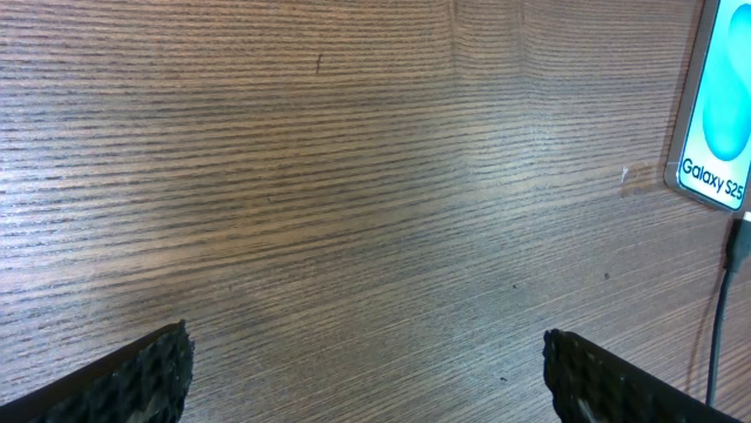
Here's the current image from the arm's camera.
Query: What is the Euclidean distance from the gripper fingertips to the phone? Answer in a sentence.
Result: Right now, the phone is 9.5 in from the gripper tips.
